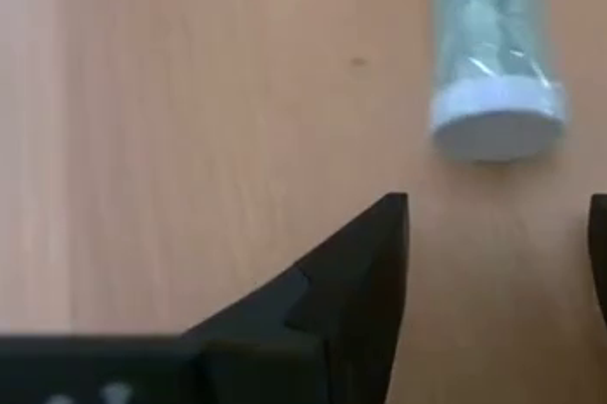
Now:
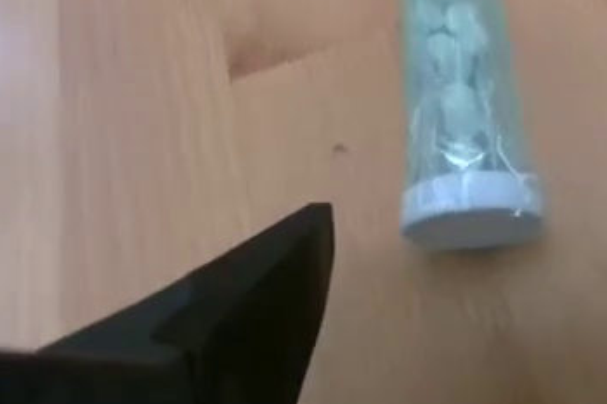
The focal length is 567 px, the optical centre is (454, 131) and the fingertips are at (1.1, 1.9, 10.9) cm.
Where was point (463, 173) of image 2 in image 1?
[493, 78]
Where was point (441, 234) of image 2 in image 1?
[470, 136]
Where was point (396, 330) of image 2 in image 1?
[415, 236]
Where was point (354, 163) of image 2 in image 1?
[374, 76]
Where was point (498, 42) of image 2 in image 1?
out of view
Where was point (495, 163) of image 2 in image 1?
[524, 69]
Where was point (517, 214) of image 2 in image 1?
[546, 114]
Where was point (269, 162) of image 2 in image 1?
[288, 71]
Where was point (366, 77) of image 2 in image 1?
out of view
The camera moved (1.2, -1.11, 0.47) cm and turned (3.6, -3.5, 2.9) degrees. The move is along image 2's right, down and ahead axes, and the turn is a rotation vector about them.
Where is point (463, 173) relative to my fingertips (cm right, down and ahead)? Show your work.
Same point in image 1: (493, 78)
Lens distortion: small
With the camera's turn undone = (493, 78) rotated by (-3.6, 3.5, -2.9) degrees = (526, 111)
Shift in x = 526 - 463 = 63 px
Pixels from centre = 526 - 454 = 72 px
Depth = (focal length * move right - pixels from centre * move ahead) / shift = (567 * 1.2 - 72 * 0.47) / 63 = (680.4 - 33.84) / 63 = 646.56 / 63 = 10.3 cm
Right of the camera = (x - centre x) * depth / focal length = (463 - 454) * 10.3 / 567 = 0.2 cm
Down from the camera = (y - centre y) * depth / focal length = (173 - 131) * 10.3 / 567 = 0.8 cm
Offset = (right, down, depth) - fingertips = (0.2, 0.8, 10.3) - (1.1, 1.9, 10.9) = (-0.9, -1.1, -0.6) cm
Between the fingers? maybe
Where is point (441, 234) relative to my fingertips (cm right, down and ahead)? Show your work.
Same point in image 1: (470, 136)
Lens distortion: small
With the camera's turn undone = (470, 136) rotated by (-3.6, 3.5, -2.9) degrees = (506, 170)
Shift in x = 506 - 441 = 65 px
Pixels from centre = 506 - 454 = 52 px
Depth = (focal length * move right - pixels from centre * move ahead) / shift = (567 * 1.2 - 52 * 0.47) / 65 = (680.4 - 24.44) / 65 = 655.96 / 65 = 10.1 cm
Right of the camera = (x - centre x) * depth / focal length = (441 - 454) * 10.1 / 567 = -0.2 cm
Down from the camera = (y - centre y) * depth / focal length = (234 - 131) * 10.1 / 567 = 1.8 cm
Offset = (right, down, depth) - fingertips = (-0.2, 1.8, 10.1) - (1.1, 1.9, 10.9) = (-1.3, -0.1, -0.8) cm
Between the fingers? yes
